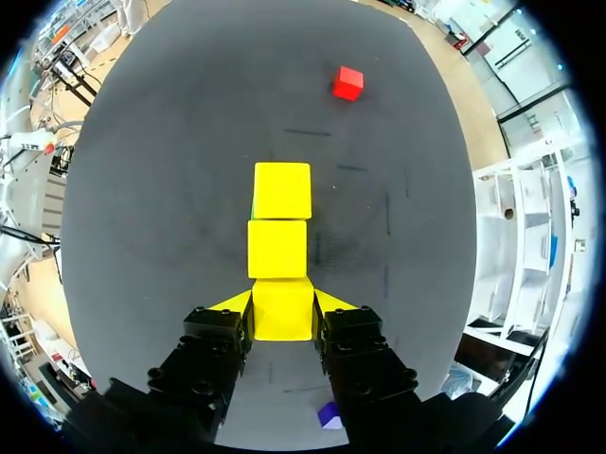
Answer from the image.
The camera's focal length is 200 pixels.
How far away does point (441, 233) sit from the point where this was shot? [centimeters] Return JSON.

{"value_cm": 21.3}

What is the distance between the camera and point (218, 270)? [centimeters] Return JSON.

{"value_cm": 18.1}

whether point (336, 90) is farther from the viewer than point (316, 298)
Return JSON.

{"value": true}

Point (301, 298) and point (435, 256): which one is nearer to the camera? Return JSON.

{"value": "point (301, 298)"}

